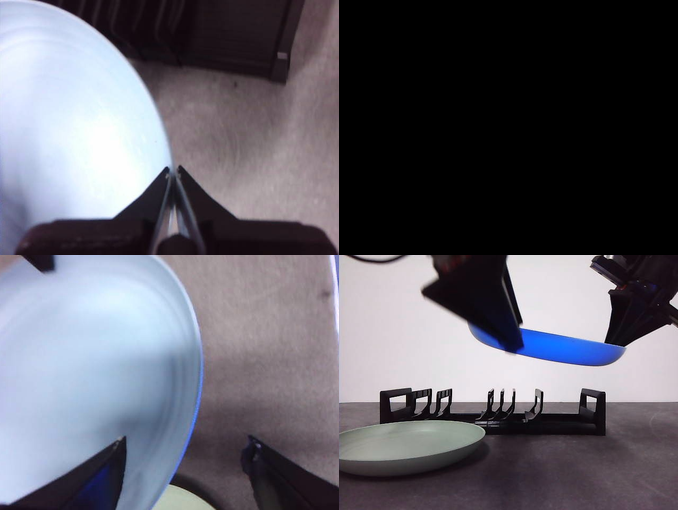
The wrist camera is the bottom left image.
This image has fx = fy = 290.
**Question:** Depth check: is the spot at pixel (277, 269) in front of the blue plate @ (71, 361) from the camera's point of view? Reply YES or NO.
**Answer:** NO

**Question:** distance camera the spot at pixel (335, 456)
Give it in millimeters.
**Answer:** About 223 mm.

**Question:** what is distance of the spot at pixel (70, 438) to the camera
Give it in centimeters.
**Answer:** Its depth is about 20.4 cm.

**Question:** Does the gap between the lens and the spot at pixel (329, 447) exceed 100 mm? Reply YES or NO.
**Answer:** YES

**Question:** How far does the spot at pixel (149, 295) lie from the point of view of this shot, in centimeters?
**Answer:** Roughly 21.6 cm from the viewpoint.

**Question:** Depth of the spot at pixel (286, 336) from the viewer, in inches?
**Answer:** Roughly 10.0 in.

